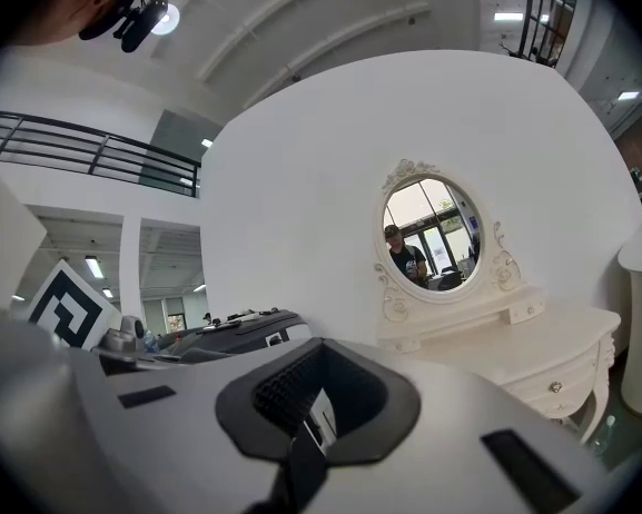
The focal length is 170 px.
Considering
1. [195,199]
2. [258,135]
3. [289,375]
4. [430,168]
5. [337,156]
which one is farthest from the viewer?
[195,199]

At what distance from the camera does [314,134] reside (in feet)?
3.449

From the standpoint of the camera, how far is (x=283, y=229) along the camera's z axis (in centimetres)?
116.1

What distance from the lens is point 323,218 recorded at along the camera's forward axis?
3.260 feet

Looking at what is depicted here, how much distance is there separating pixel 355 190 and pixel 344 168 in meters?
0.167

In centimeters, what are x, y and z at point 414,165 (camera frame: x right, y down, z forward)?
(45.9, -45.4, 70.9)

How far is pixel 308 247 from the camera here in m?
1.044

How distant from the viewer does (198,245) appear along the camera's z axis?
2780 mm

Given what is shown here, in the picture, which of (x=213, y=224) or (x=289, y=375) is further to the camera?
(x=213, y=224)

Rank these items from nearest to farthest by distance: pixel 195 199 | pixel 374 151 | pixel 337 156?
pixel 374 151 < pixel 337 156 < pixel 195 199

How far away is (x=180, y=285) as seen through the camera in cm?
481.2

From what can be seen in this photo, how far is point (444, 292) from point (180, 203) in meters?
3.071

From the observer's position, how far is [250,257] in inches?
53.12

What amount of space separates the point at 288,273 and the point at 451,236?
3.167 feet

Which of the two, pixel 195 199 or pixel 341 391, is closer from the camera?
pixel 341 391

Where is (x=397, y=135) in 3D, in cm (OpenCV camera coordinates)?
(41.9, -67.0, 76.0)

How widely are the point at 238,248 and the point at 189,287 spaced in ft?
17.278

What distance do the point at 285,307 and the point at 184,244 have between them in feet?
8.966

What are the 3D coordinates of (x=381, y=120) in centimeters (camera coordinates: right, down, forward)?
(35.3, -80.8, 80.7)

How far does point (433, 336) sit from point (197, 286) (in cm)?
655.1

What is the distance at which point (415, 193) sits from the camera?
0.756 m

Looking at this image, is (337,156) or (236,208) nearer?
(337,156)

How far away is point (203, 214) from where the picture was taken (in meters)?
1.972
